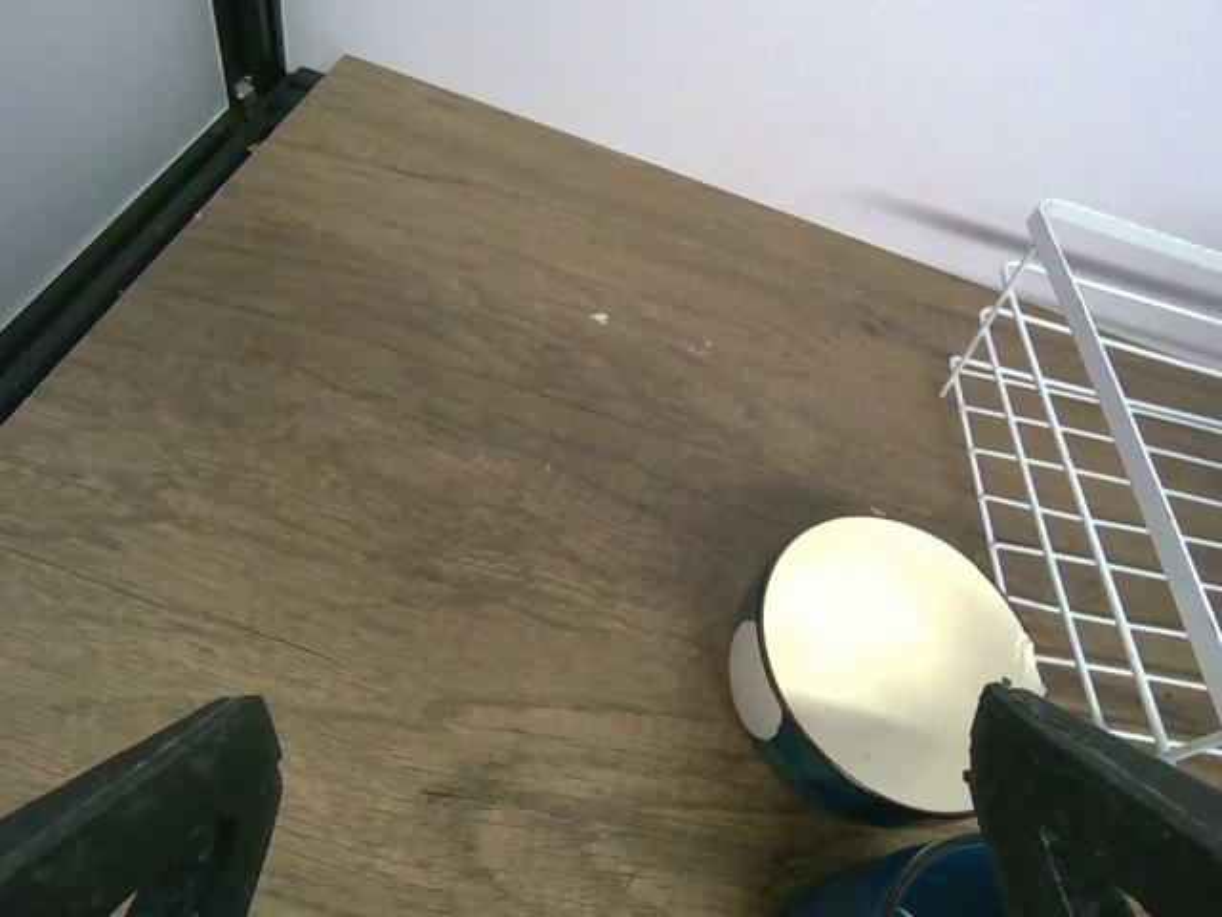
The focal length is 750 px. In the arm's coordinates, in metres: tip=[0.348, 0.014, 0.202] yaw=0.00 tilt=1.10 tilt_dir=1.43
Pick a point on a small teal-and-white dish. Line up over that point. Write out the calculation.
Small teal-and-white dish: pixel (871, 639)
Going straight down, the gripper lands at: (472, 912)
Offset right in the image ≈ 0.156 m
Offset up in the image ≈ 0.104 m
Image right, in the arm's axes = (cos(yaw), sin(yaw)) = (cos(0.00), sin(0.00)) = (1.000, 0.000)
Image up, in the arm's axes = (-sin(yaw), cos(yaw)) = (0.000, 1.000)
Move = offset right × image right + offset up × image up = 0.156 × (1.000, 0.000) + 0.104 × (0.000, 1.000) = (0.156, 0.104) m
New position = tip + move = (0.348, 0.014) + (0.156, 0.104) = (0.504, 0.118) m
Distance to move = √(0.156² + 0.104²) = 0.187 m
Already lined up (within 0.02 m)? 0.187 ≥ 0.02, so no
